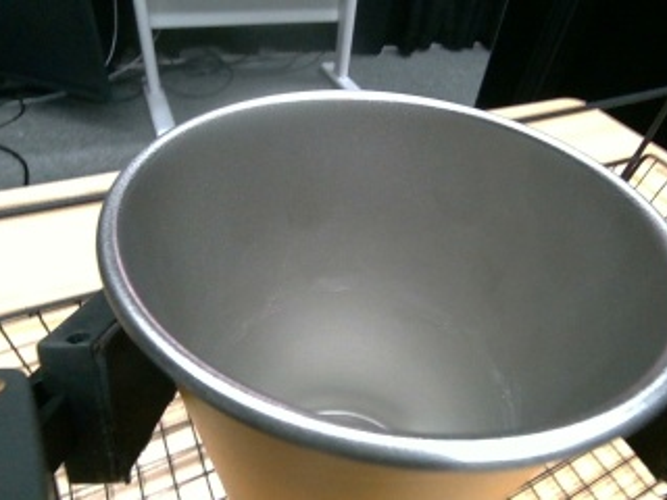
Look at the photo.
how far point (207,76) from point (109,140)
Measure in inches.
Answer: Somewhere around 20.8 inches.
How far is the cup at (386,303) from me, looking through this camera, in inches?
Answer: I'd estimate 4.3 inches.
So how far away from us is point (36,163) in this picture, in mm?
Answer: Roughly 1307 millimetres from the viewpoint.
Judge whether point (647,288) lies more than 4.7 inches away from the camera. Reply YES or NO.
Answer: NO
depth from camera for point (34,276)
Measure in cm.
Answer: Roughly 25.8 centimetres from the viewpoint.
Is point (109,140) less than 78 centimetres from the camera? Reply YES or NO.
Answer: NO
